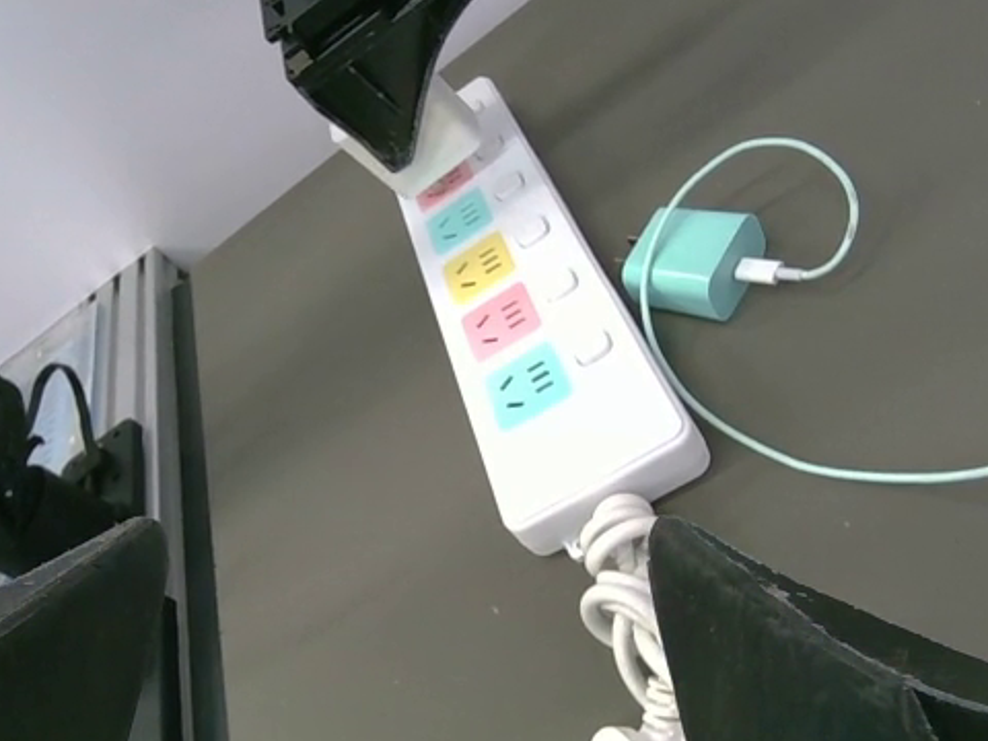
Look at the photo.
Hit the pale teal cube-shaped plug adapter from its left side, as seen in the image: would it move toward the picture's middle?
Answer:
No.
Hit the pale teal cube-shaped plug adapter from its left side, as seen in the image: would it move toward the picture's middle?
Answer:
No.
